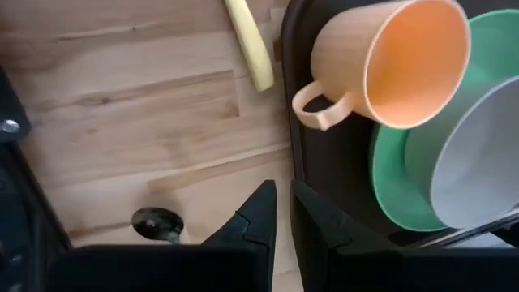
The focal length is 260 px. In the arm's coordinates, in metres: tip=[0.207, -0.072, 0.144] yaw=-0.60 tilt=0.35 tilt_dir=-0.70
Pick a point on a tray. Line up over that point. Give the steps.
Tray: pixel (330, 152)
Spot straight below the gripper: (216, 111)
Offset right in the picture ≈ 0.121 m
Offset up in the picture ≈ -0.054 m
Picture right, in the arm's axes = (cos(yaw), sin(yaw)) = (cos(-0.60), sin(-0.60)) = (0.825, -0.565)
Picture up, in the arm's axes = (-sin(yaw), cos(yaw)) = (0.565, 0.825)
Move = offset right · picture right + offset up · picture up = 0.121 · (0.825, -0.565) + (-0.054) · (0.565, 0.825) = (0.069, -0.113) m
Target = tip + move = (0.207, -0.072) + (0.069, -0.113) = (0.276, -0.185) m
Length of the move = √(0.069² + (-0.113)²) = 0.132 m
Lined up before moving (within 0.02 m)? 0.132 ≥ 0.02, so no
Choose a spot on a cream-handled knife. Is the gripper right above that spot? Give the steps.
Cream-handled knife: pixel (246, 27)
Spot straight below the gripper: (216, 111)
Offset right in the picture ≈ 0.026 m
Offset up in the picture ≈ 0.070 m
Picture right, in the arm's axes = (cos(yaw), sin(yaw)) = (cos(-0.60), sin(-0.60)) = (0.825, -0.565)
Picture up, in the arm's axes = (-sin(yaw), cos(yaw)) = (0.565, 0.825)
Move = offset right · picture right + offset up · picture up = 0.026 · (0.825, -0.565) + 0.070 · (0.565, 0.825) = (0.061, 0.043) m
Target = tip + move = (0.207, -0.072) + (0.061, 0.043) = (0.268, -0.029) m
Length of the move = √(0.061² + 0.043²) = 0.075 m
Lined up (within 0.02 m)? 0.075 ≥ 0.02, so no
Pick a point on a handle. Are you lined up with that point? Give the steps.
Handle: pixel (319, 120)
Spot straight below the gripper: (216, 111)
Offset right in the picture ≈ 0.057 m
Offset up in the picture ≈ 0.009 m, ignoring height (the point only appears below the landing spot because of the viewpoint)
Picture right, in the arm's axes = (cos(yaw), sin(yaw)) = (cos(-0.60), sin(-0.60)) = (0.825, -0.565)
Picture up, in the arm's axes = (-sin(yaw), cos(yaw)) = (0.565, 0.825)
Move = offset right · picture right + offset up · picture up = 0.057 · (0.825, -0.565) + 0.009 · (0.565, 0.825) = (0.052, -0.025) m
Target = tip + move = (0.207, -0.072) + (0.052, -0.025) = (0.259, -0.097) m
Length of the move = √(0.052² + (-0.025)²) = 0.058 m
Lined up (within 0.02 m)? 0.058 ≥ 0.02, so no
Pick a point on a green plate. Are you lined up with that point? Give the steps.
Green plate: pixel (495, 60)
Spot straight below the gripper: (216, 111)
Offset right in the picture ≈ 0.316 m
Offset up in the picture ≈ 0.039 m
Picture right, in the arm's axes = (cos(yaw), sin(yaw)) = (cos(-0.60), sin(-0.60)) = (0.825, -0.565)
Picture up, in the arm's axes = (-sin(yaw), cos(yaw)) = (0.565, 0.825)
Move = offset right · picture right + offset up · picture up = 0.316 · (0.825, -0.565) + 0.039 · (0.565, 0.825) = (0.283, -0.146) m
Target = tip + move = (0.207, -0.072) + (0.283, -0.146) = (0.490, -0.218) m
Length of the move = √(0.283² + (-0.146)²) = 0.318 m
Lined up (within 0.02 m)? 0.318 ≥ 0.02, so no
